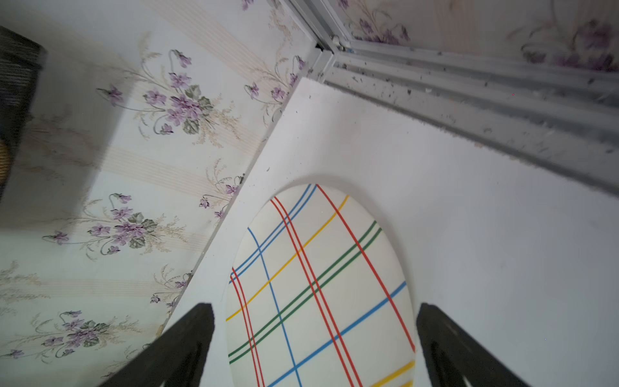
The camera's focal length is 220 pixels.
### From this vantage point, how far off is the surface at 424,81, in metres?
around 0.240 m

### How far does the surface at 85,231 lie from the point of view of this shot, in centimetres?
around 33.9 cm

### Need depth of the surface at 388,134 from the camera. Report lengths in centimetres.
around 22.7 cm

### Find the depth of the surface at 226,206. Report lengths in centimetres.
around 44.7 cm

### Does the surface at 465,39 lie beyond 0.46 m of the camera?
no

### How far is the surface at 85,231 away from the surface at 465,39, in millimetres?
around 567 mm

